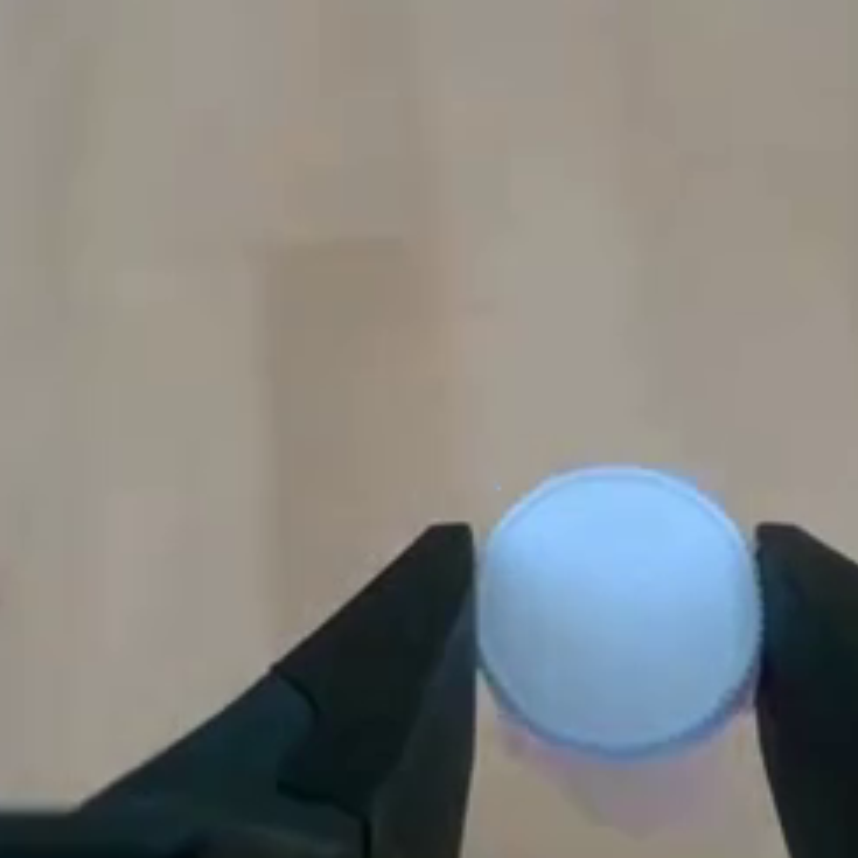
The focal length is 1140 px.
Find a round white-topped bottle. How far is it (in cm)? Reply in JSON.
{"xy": [614, 607], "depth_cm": 10.0}
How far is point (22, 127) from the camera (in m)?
0.31
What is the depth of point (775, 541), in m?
0.10
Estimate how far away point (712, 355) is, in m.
0.27
